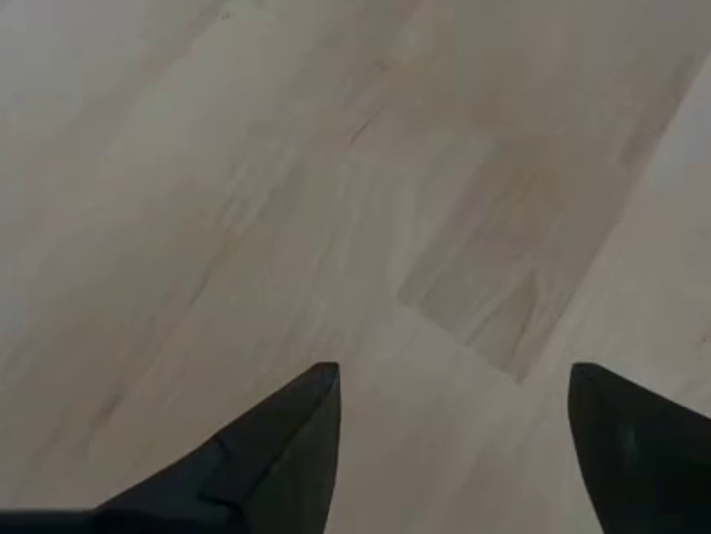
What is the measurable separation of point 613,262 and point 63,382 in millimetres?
153

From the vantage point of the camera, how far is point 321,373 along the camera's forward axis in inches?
3.94

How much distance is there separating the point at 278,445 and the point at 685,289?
0.148 m

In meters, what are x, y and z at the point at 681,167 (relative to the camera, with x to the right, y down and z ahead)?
(0.104, -0.032, 0.178)

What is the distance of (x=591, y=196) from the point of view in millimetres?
172

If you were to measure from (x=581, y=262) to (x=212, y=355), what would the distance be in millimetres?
107

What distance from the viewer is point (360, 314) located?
0.157 metres

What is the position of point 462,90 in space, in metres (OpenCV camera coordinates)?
(0.033, -0.053, 0.174)

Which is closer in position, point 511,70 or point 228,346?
point 228,346

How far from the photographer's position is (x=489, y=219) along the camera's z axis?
0.548 ft

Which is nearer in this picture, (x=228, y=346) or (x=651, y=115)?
(x=228, y=346)

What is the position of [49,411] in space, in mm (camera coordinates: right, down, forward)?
(-73, 35, 143)

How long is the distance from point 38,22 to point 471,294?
0.452 ft

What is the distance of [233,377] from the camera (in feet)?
0.492

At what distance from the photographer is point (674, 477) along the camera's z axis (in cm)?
6.8

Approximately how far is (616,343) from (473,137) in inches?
2.91

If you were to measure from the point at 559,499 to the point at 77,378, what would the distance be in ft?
0.423

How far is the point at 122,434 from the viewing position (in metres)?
0.144

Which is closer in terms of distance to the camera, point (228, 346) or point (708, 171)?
point (228, 346)

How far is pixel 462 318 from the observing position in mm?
160

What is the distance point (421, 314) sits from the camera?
159mm
